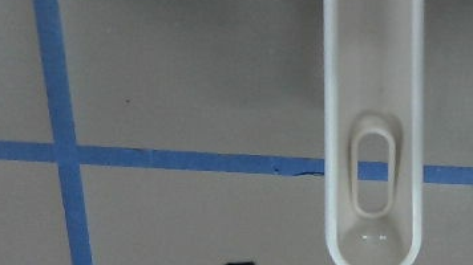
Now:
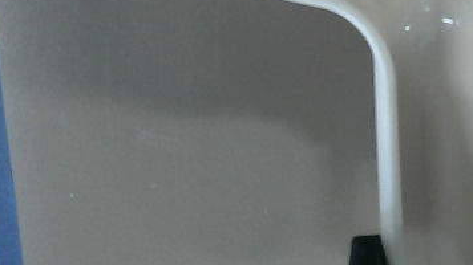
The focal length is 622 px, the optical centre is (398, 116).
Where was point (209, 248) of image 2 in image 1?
[223, 82]
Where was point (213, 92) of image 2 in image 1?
out of view
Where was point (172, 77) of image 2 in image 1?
out of view
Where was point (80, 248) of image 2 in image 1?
[116, 77]
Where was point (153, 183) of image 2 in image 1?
[176, 22]
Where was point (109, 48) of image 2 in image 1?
out of view
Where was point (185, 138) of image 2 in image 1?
out of view
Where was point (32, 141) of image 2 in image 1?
out of view
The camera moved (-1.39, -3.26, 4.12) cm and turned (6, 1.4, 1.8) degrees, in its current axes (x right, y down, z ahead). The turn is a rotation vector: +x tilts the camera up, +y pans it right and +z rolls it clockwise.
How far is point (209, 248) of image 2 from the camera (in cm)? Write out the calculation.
Match in image 1: (223, 82)
Lens distortion: small
Without the rotation = (223, 82) rotated by (-6, -1.4, -1.8) degrees = (206, 153)
Shift in y = 153 - 248 = -95 px
Pixels from centre = 153 - 116 = 37 px
Depth = (focal length * move down - pixels from centre * move ahead) / shift = (622 * (-3.26) - 37 * 4.12) / (-95) = (-2027.72 - 152.44) / (-95) = -2180.16 / (-95) = 22.9 cm
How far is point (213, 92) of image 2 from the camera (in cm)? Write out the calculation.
Match in image 1: out of view, so can't triangulate
Estimated depth ≈ 21.0 cm
